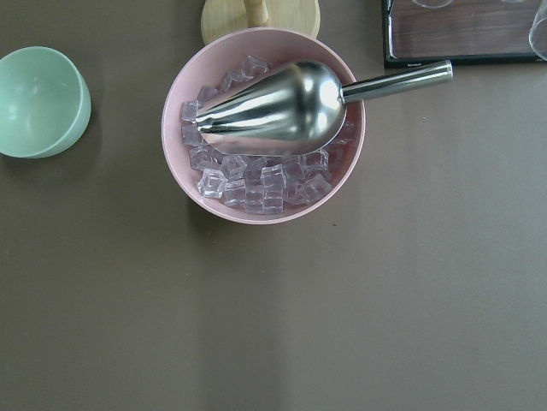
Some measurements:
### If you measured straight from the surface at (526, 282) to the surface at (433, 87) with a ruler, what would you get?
240 mm.

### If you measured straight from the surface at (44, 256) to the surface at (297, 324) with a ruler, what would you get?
318 mm.

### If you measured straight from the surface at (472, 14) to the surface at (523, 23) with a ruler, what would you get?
58 mm.

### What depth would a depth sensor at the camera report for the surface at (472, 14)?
463 mm.

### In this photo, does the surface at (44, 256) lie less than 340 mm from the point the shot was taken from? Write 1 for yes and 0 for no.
0

